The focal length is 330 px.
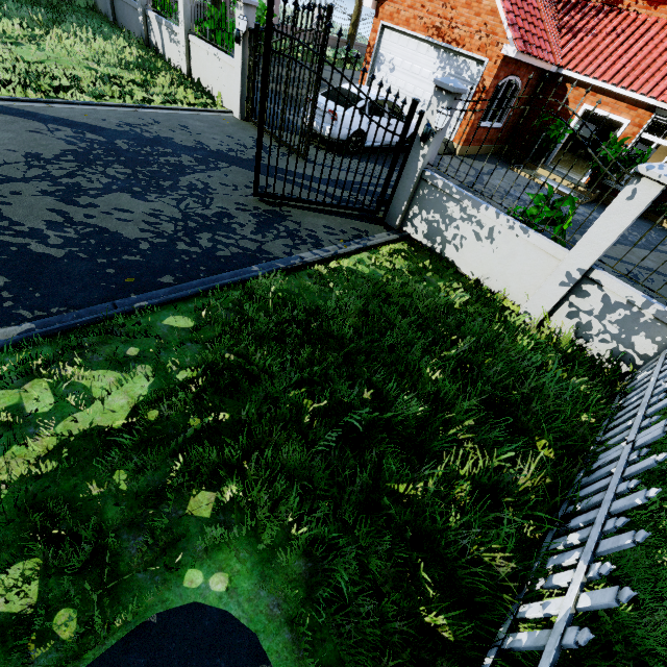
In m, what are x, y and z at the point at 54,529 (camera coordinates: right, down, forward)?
(-1.95, 1.38, 2.34)

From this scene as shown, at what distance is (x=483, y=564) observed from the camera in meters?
2.67

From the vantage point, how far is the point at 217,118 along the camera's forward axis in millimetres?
9312

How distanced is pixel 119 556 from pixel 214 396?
142 centimetres

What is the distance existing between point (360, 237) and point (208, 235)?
2.81 metres

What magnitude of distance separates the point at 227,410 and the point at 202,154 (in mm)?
6479

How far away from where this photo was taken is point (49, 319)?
3.58 meters

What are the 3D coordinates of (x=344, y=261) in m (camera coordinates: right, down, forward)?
(0.19, -1.26, 5.79)

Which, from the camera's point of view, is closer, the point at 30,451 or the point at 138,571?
the point at 138,571

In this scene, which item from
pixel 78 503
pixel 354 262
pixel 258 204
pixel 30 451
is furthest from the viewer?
pixel 258 204

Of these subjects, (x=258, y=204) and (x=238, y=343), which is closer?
(x=238, y=343)

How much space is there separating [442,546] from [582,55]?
1764 cm

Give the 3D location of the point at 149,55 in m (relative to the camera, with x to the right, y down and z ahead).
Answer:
(-6.28, -9.48, 11.38)

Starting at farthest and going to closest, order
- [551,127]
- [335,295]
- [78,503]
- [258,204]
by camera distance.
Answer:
[551,127] > [258,204] > [335,295] > [78,503]

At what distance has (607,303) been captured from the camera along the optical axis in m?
4.98

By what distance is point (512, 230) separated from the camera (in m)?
5.57

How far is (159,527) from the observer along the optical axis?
95.0 inches

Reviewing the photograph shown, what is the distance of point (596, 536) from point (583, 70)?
654 inches

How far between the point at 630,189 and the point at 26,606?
7.07 metres

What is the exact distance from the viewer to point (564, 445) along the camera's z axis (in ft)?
12.3

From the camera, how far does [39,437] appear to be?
2.66 metres

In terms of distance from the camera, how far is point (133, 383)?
3.27 m
